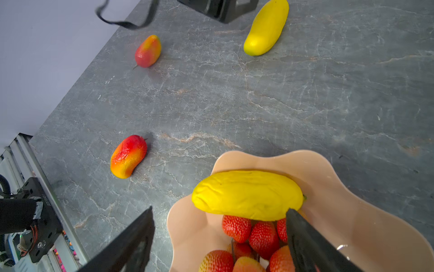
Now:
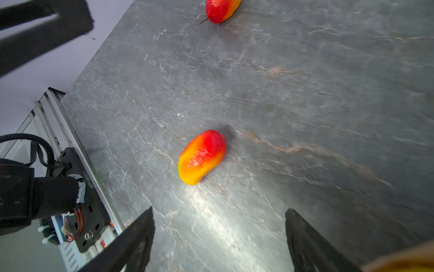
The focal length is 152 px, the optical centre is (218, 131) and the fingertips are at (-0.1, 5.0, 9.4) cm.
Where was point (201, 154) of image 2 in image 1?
[123, 151]
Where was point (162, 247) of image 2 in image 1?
[102, 235]
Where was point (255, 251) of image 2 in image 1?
[165, 215]
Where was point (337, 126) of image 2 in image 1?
[213, 118]
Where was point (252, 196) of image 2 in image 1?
[165, 176]
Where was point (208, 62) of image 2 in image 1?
[141, 93]
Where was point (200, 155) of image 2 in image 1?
[122, 151]
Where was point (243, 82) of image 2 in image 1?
[161, 102]
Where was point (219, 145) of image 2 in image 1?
[138, 143]
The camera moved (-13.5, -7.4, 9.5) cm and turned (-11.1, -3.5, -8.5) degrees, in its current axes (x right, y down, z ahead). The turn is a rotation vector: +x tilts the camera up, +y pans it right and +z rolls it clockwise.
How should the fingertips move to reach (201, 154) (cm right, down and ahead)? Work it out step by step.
Match in image 1: (123, 151)
Lens distortion: small
Without the rotation = (123, 151) rotated by (11.1, 3.5, 8.5) degrees = (136, 108)
Disparity in x = 136 - 201 = -65 px
Pixels from centre = 136 - 218 = -82 px
Depth = (focal length × move right - pixels from centre × move ahead) / disparity = (152 × (-13.5) - (-82) × 9.5) / (-65) = (-2052 - (-779)) / (-65) = -1273 / (-65) = 19.6 cm
Right of the camera ≈ -2.2 cm
Down from the camera ≈ 2.8 cm
From the fingertips = (right, down, depth) - fingertips = (-2.2, 2.8, 19.6) - (-0.1, 5.0, 9.4) = (-2.1, -2.2, 10.2) cm
Is that point where the fingertips would close? no
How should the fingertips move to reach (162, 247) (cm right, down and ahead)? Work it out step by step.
Match in image 1: (102, 235)
Lens distortion: small
Without the rotation = (102, 235) rotated by (11.1, 3.5, 8.5) degrees = (115, 179)
Disparity in y = 179 - 247 = -68 px
Pixels from centre = 179 - 131 = 48 px
Depth = (focal length × move down - pixels from centre × move ahead) / disparity = (152 × (-7.4) - 48 × 9.5) / (-68) = (-1124.8 - 456) / (-68) = -1580.8 / (-68) = 23.2 cm
Right of the camera ≈ -8.6 cm
Down from the camera ≈ 16.6 cm
From the fingertips = (right, down, depth) - fingertips = (-8.6, 16.6, 23.2) - (-0.1, 5.0, 9.4) = (-8.5, 11.6, 13.8) cm
Is that point where the fingertips would close? no
